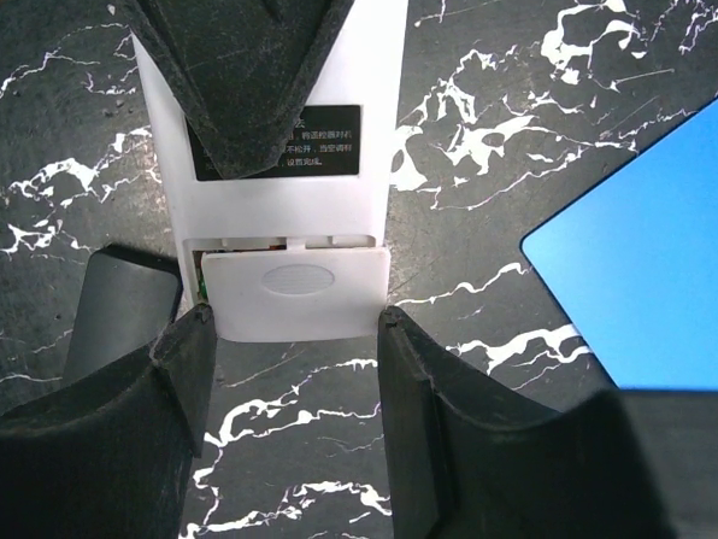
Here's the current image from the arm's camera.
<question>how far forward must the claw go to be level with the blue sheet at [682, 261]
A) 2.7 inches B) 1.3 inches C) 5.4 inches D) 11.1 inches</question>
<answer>A</answer>
